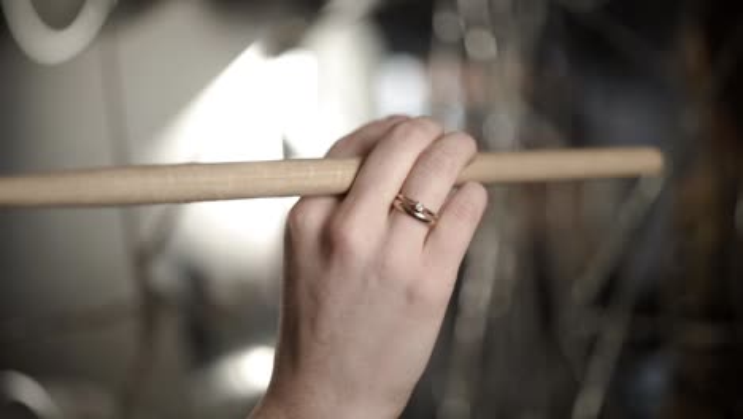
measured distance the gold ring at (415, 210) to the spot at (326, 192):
39 mm
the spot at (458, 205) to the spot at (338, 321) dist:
69 mm
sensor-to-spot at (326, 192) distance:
508 mm
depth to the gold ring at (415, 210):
497 mm
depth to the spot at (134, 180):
478 mm
